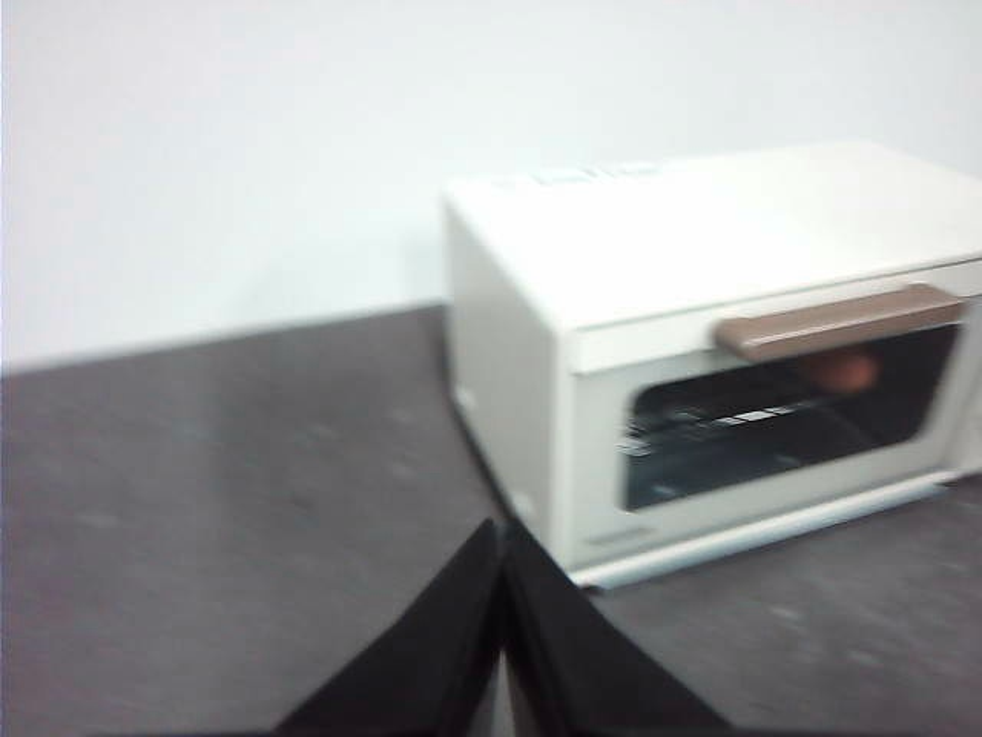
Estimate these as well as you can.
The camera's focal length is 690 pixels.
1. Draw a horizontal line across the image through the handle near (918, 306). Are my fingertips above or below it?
The fingertips appear below the handle near (918, 306) in the image.
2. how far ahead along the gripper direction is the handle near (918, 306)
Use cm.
The remaining forward travel before the fingers are even with the handle near (918, 306) is 23.4 centimetres.
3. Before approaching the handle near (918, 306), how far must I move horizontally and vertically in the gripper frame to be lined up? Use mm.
The alignment correction needed for the handle near (918, 306) in the tool frame is 206 millimetres right and 22 millimetres down.
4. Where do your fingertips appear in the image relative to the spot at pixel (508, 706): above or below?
In the image, the fingertips are above the spot at pixel (508, 706).
